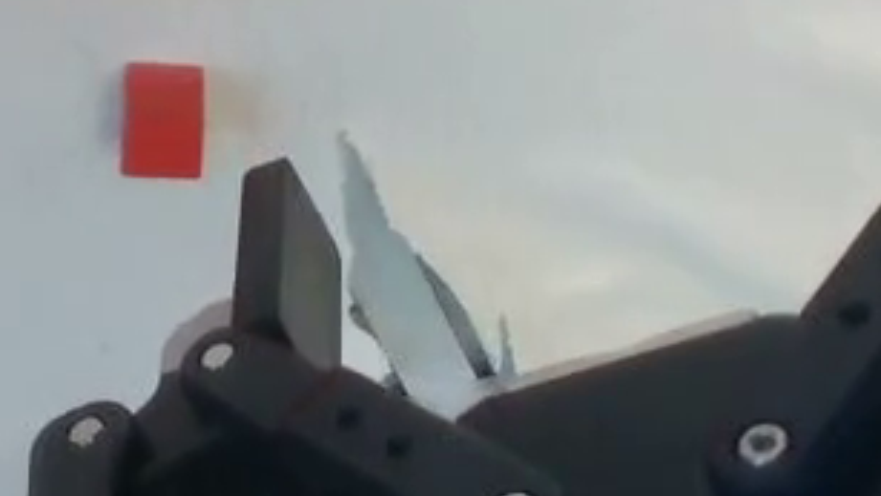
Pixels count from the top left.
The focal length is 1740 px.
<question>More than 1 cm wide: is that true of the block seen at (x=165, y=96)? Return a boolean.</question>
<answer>True</answer>
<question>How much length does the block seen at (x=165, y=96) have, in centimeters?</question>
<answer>About 4.1 cm.</answer>
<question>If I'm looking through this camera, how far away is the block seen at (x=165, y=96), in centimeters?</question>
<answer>About 62.0 cm.</answer>
